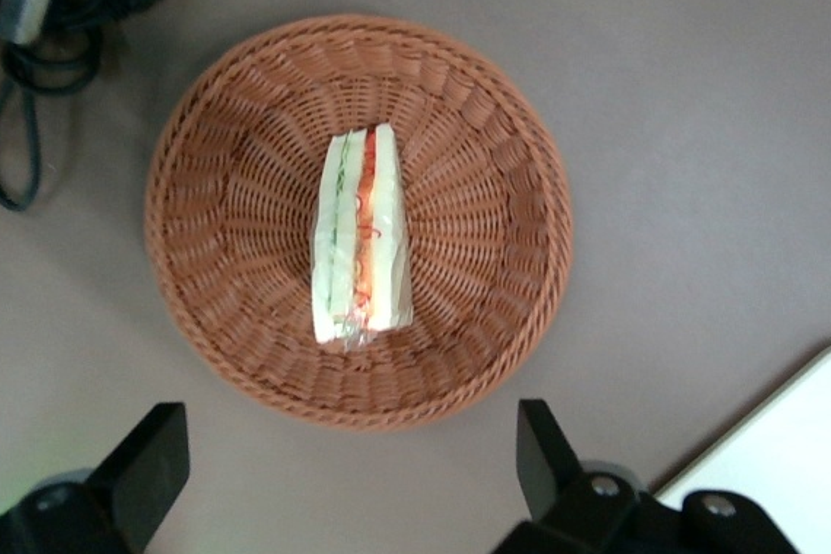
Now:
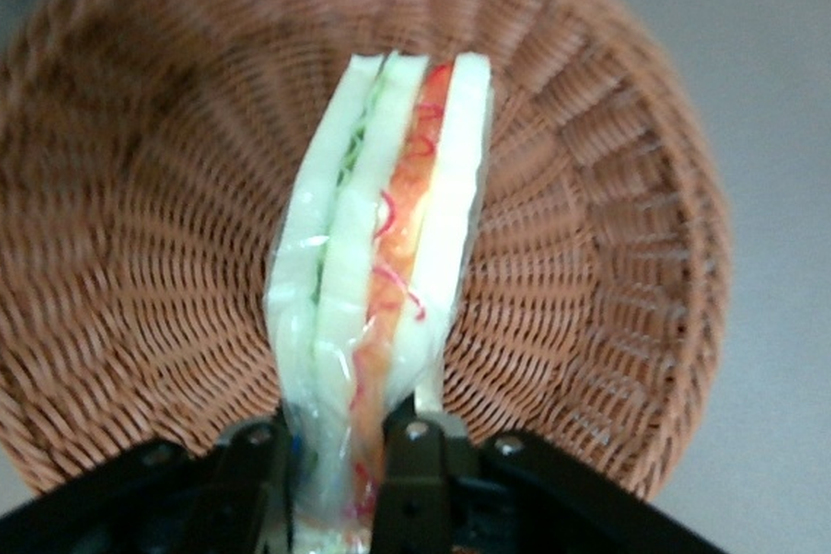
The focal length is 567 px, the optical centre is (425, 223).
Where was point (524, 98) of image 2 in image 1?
[434, 100]
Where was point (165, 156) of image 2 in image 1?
[245, 183]
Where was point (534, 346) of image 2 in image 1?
[479, 240]
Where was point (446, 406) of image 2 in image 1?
[439, 287]
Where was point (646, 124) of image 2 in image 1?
[493, 102]
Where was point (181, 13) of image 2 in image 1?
[236, 106]
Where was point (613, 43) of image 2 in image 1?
[461, 66]
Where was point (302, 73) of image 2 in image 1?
[308, 118]
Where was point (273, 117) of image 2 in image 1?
[298, 146]
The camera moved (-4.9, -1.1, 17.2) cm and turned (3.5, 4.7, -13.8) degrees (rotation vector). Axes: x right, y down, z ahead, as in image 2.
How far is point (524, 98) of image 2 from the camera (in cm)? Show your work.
Same point in image 1: (434, 100)
Lens distortion: small
Corrected for the turn = (434, 100) rotated by (-3.5, -4.7, 13.8) degrees = (413, 136)
Shift in x = 413 - 524 = -111 px
Pixels from centre = 413 - 425 = -12 px
Depth = (focal length × move right - pixels from centre × move ahead) / shift = (567 × (-4.9) - (-12) × 17.2) / (-111) = (-2778.3 - (-206.4)) / (-111) = -2571.9 / (-111) = 23.2 cm
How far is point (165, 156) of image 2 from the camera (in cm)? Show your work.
Same point in image 1: (245, 183)
Lens distortion: small
Corrected for the turn = (245, 183) rotated by (-3.5, -4.7, 13.8) degrees = (205, 168)
Shift in x = 205 - 165 = 40 px
Pixels from centre = 205 - 425 = -220 px
Depth = (focal length × move right - pixels from centre × move ahead) / shift = (567 × (-4.9) - (-220) × 17.2) / 40 = (-2778.3 - (-3784)) / 40 = 1005.7 / 40 = 25.1 cm
